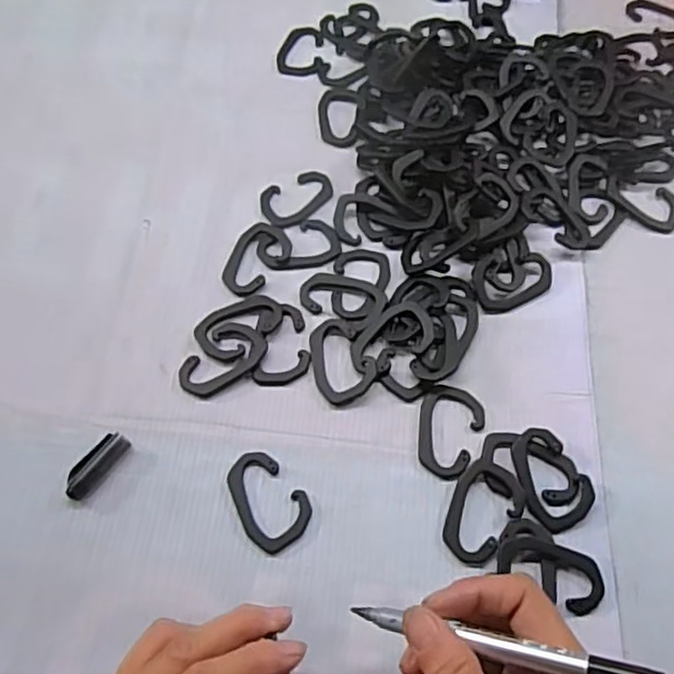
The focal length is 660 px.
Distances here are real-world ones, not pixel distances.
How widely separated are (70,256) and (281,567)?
0.243m

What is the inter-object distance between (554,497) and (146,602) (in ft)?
0.707

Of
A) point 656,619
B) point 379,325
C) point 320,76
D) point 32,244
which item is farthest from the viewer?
point 320,76

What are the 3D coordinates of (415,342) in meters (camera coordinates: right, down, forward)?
(0.046, 0.003, 0.387)

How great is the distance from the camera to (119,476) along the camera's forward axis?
35.2 centimetres

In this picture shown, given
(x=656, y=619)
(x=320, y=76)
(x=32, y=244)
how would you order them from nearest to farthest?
(x=656, y=619)
(x=32, y=244)
(x=320, y=76)

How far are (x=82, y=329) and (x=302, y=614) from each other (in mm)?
211

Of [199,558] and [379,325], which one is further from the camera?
[379,325]

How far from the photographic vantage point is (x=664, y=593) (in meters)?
0.329

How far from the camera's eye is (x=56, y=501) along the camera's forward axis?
34.4 cm

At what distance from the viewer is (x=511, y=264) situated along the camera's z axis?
0.417m

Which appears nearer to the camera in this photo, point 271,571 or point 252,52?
point 271,571

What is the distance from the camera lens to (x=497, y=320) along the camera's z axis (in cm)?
40.3

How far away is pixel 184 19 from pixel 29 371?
0.338m

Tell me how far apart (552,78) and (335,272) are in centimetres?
23.1

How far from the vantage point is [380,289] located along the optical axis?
0.410 metres

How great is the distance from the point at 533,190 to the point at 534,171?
0.017m

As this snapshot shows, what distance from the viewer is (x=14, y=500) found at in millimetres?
347

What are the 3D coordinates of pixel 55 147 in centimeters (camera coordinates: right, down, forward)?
(-20.4, -13.7, 47.6)

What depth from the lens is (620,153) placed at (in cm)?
46.5

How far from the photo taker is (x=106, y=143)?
474 mm

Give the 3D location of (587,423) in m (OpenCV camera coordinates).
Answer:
(0.142, 0.049, 0.372)
